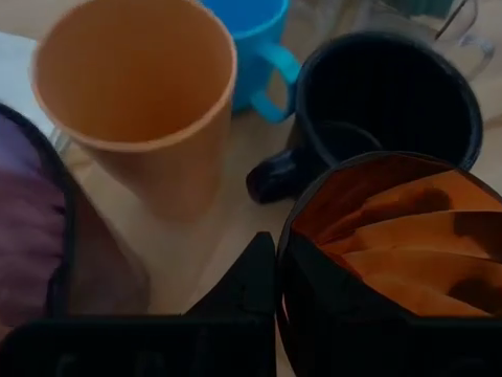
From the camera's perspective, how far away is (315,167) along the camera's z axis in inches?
7.01

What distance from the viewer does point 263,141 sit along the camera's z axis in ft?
0.90

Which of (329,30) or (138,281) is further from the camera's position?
(329,30)

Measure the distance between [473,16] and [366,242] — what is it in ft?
1.29

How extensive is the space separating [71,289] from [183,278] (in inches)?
6.09

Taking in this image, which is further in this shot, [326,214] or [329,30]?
[329,30]

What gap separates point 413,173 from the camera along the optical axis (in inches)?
4.71

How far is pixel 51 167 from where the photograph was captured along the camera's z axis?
3.45 inches

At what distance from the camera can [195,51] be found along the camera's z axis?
0.16 meters

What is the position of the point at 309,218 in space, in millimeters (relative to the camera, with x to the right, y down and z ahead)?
(20, 11, 119)

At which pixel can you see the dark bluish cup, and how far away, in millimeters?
(389, 99), 229 millimeters

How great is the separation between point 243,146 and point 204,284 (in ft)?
0.36

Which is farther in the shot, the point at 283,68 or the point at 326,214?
the point at 283,68

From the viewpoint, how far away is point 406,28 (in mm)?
328

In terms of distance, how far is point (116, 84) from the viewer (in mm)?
166

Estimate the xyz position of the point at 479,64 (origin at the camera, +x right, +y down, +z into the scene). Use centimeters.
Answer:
(25.3, -13.7, 37.3)

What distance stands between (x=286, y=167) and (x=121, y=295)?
4.09 inches

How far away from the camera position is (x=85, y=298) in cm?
9.4
